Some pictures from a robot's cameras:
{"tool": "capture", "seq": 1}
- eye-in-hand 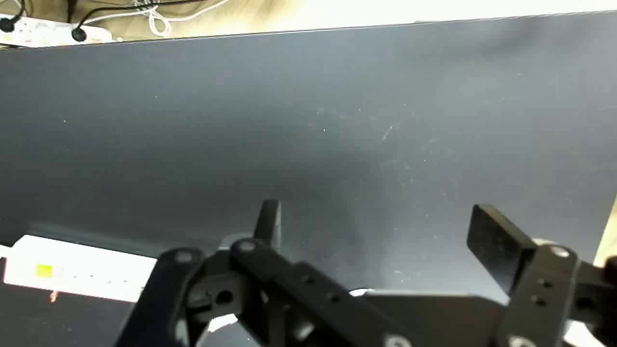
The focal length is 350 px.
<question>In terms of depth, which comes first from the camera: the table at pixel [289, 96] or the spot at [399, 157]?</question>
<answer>table at pixel [289, 96]</answer>
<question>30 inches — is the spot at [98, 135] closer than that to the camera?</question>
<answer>yes</answer>
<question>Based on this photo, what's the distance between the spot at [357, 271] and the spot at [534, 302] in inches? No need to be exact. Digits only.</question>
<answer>21</answer>
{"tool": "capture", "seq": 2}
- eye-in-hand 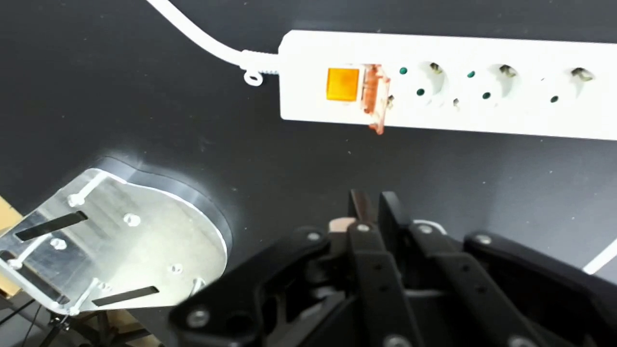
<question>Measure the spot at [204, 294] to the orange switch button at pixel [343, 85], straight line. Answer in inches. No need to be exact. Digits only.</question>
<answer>7</answer>
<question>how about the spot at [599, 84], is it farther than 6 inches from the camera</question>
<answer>yes</answer>
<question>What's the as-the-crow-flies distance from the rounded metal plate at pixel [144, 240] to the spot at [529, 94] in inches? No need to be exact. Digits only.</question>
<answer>13</answer>
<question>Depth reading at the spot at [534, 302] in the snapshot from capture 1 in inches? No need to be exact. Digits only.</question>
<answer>3</answer>
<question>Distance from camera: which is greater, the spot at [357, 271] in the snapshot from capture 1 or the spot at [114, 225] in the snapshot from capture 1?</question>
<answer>spot at [357, 271] in the snapshot from capture 1</answer>
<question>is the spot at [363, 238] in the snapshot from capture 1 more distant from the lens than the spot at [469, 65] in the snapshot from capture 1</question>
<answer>yes</answer>
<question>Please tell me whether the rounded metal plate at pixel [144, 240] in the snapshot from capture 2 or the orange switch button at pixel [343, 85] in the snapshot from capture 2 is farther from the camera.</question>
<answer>rounded metal plate</answer>
